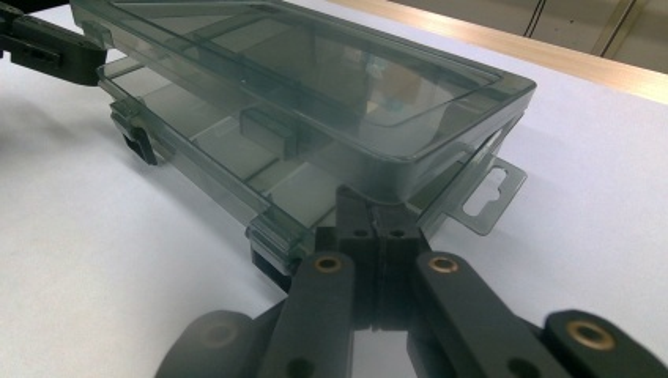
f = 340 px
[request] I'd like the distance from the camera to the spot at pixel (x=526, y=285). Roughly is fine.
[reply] 6 inches.
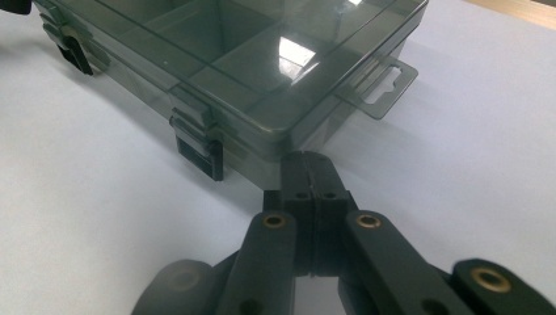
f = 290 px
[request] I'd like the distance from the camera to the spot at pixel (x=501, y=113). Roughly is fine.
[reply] 6 inches.
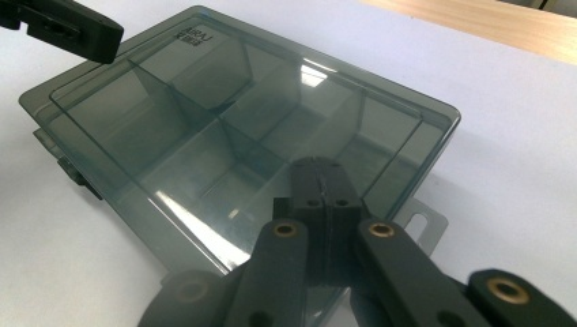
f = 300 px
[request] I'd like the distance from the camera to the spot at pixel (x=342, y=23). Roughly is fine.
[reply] 10 inches.
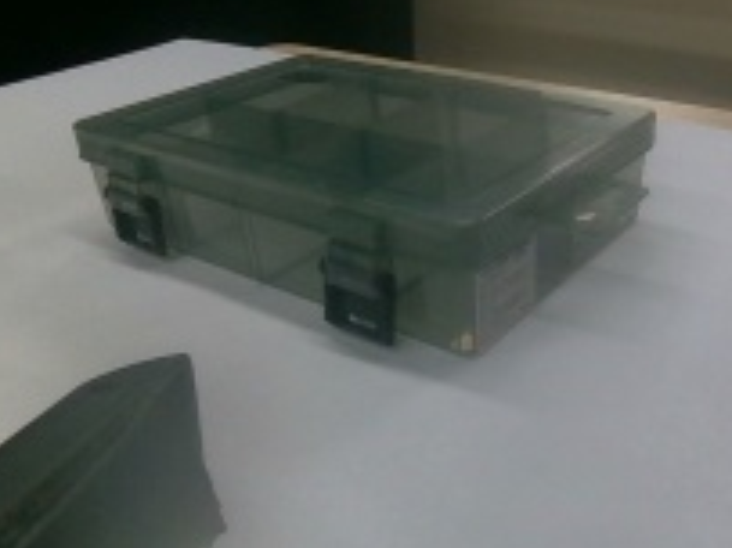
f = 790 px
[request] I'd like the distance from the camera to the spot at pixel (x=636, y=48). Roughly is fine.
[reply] 59 inches.
